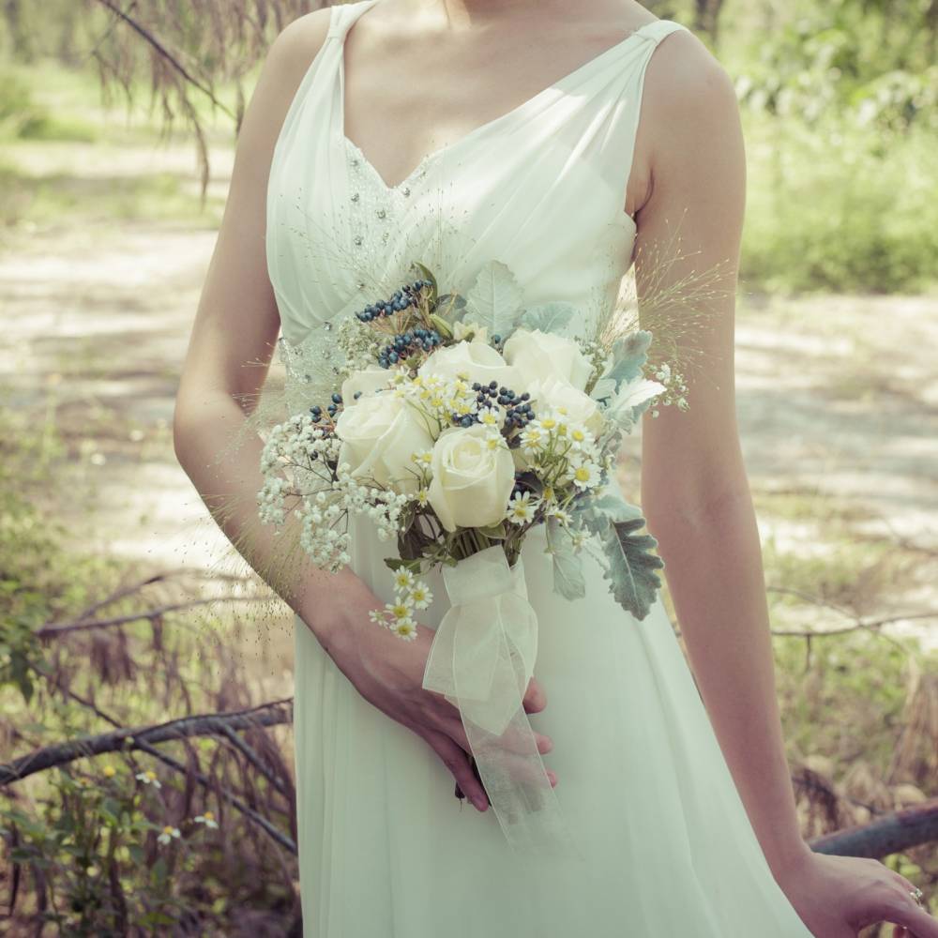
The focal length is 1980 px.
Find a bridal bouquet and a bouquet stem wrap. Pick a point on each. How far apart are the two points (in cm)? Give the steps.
Bridal bouquet: pixel (474, 491), depth ≈ 112.4 cm
Bouquet stem wrap: pixel (496, 696), depth ≈ 119.1 cm
Difference across the image ≈ 12.5 cm
Depth difference = 119.1 - 112.4 = 6.7 cm
Straight-line distance = sqrt(difference across the image^2 + depth difference^2) = sqrt(12.5^2 + 6.7^2) = 14.2 cm
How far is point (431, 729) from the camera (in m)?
1.247
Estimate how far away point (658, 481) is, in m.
1.362
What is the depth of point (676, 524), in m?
1.353
